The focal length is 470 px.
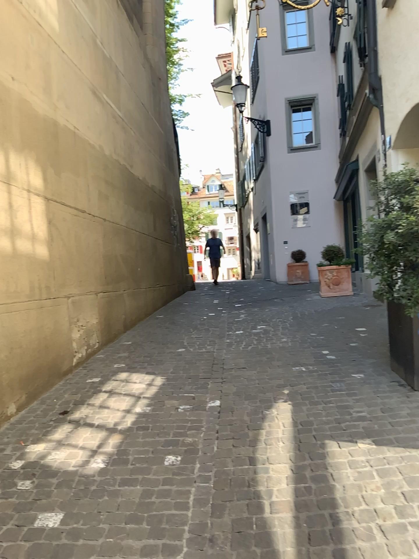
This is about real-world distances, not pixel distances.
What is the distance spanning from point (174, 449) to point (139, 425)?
44cm

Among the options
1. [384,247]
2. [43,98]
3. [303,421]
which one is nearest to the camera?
[303,421]

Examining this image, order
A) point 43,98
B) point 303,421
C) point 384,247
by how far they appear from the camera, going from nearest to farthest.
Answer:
point 303,421 < point 384,247 < point 43,98

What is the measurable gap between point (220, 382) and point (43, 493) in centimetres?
184

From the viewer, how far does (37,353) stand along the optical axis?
149 inches

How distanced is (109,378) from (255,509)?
7.56ft

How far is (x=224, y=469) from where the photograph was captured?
250 centimetres

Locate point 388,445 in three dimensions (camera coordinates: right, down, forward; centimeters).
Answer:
(98, 92, 257)

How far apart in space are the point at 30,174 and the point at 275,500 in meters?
3.14

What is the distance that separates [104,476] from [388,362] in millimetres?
2668

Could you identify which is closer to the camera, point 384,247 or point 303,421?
point 303,421

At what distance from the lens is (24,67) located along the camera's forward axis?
3.93 meters

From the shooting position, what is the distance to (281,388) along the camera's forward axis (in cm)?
364

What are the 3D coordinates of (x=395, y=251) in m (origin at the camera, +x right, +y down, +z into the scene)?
(1.34, -0.19, 3.39)

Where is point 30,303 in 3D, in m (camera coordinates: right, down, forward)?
(-1.44, 0.21, 3.74)

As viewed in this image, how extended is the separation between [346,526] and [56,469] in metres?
1.54

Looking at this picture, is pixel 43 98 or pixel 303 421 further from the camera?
pixel 43 98

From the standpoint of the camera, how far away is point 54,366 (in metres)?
4.12

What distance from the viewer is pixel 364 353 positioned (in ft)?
14.4

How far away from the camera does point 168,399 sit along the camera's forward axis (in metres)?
3.57

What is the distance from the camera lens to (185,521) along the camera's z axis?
2082 millimetres

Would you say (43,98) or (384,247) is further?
(43,98)

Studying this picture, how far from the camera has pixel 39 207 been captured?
4016 millimetres
